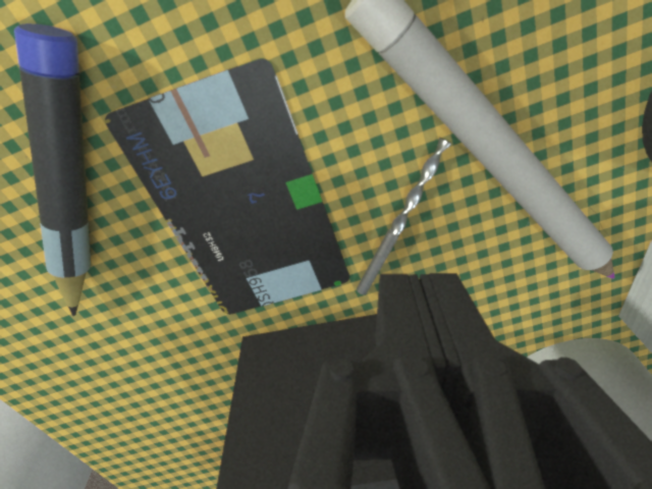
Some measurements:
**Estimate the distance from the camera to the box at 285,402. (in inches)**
6 in

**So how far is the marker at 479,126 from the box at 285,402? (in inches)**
4 in

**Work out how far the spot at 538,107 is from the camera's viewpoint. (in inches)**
5 in

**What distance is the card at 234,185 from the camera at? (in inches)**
5 in

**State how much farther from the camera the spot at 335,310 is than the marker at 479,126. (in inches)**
2 in

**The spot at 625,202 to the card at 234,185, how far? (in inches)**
5 in

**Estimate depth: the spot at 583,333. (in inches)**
7 in

